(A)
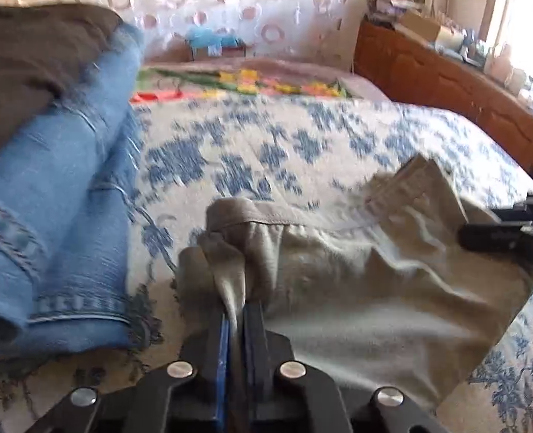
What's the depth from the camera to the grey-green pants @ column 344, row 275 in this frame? around 13.9 cm
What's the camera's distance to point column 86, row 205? around 13.0 cm
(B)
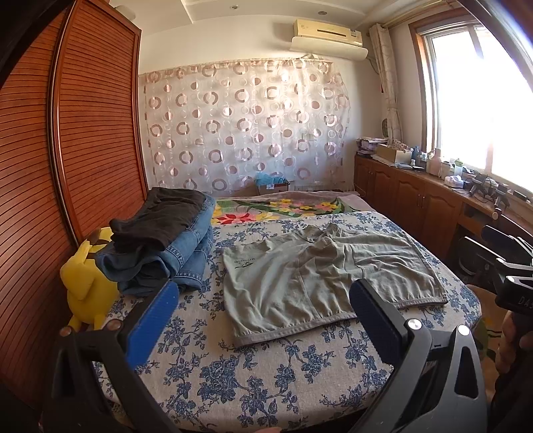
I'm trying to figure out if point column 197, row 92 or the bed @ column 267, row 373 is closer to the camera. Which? the bed @ column 267, row 373
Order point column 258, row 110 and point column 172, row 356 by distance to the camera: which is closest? point column 172, row 356
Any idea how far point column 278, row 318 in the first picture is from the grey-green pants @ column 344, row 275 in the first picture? around 3.6 cm
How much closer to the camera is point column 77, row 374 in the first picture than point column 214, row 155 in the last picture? 193.2 cm
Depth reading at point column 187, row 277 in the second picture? around 30.7 cm
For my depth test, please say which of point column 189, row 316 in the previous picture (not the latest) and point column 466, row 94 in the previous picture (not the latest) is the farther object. point column 466, row 94 in the previous picture (not the latest)
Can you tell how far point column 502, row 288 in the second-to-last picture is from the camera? around 14.6 cm
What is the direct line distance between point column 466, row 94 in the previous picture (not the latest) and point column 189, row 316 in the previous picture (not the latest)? around 165.0 cm
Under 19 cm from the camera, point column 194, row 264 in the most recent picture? no
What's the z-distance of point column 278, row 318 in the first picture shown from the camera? around 13.0 cm
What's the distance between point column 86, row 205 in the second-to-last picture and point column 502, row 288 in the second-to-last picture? around 23.3 cm
